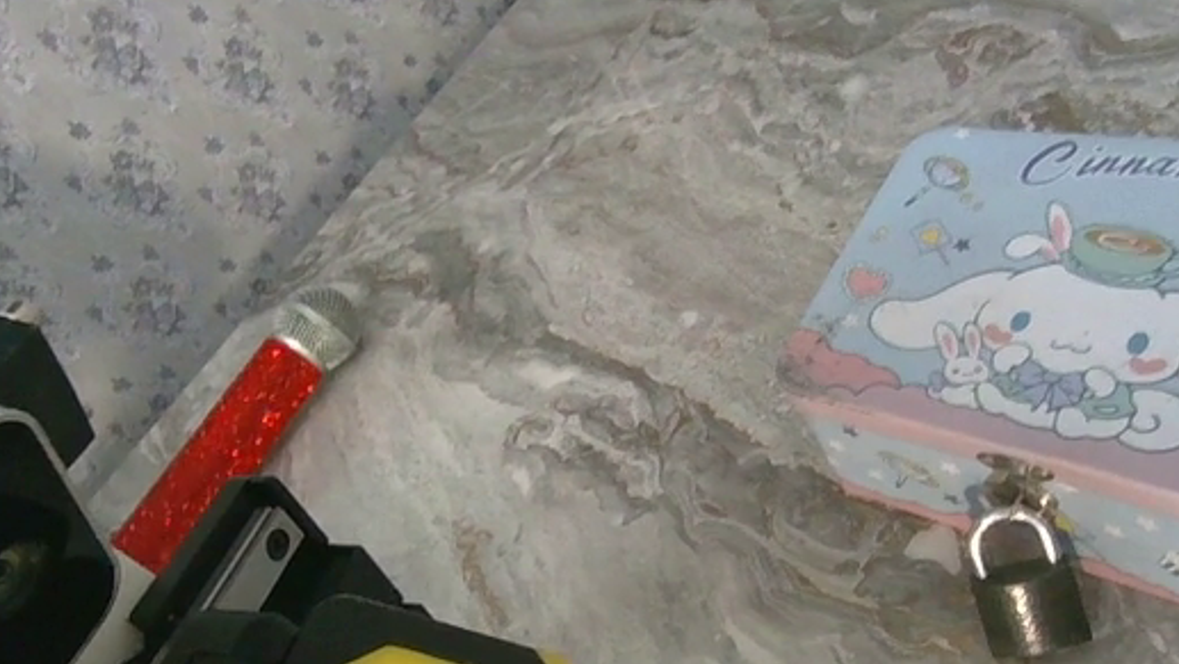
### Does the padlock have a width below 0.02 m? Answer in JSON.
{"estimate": false}

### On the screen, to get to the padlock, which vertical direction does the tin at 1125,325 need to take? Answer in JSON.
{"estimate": "down"}

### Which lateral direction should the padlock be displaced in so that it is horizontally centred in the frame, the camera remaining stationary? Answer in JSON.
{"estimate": "left"}

